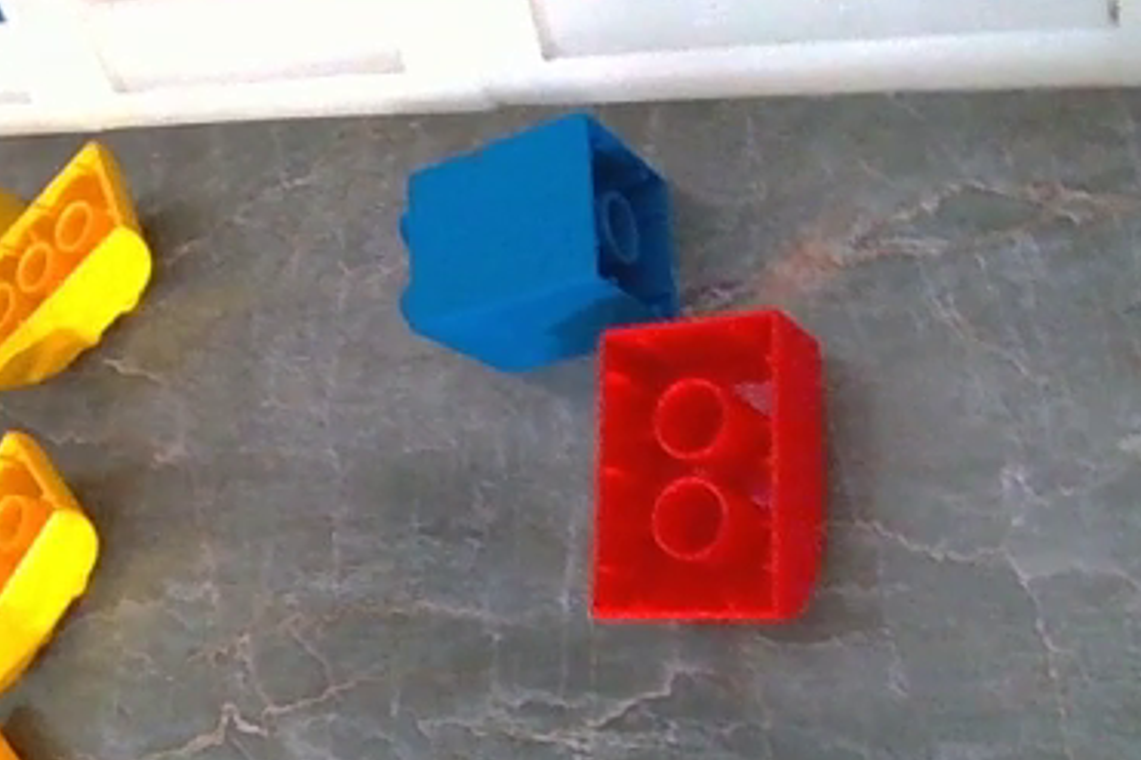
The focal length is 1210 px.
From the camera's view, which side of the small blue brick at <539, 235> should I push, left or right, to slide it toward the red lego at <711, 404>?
left

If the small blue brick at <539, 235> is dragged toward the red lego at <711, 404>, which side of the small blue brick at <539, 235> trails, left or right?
left

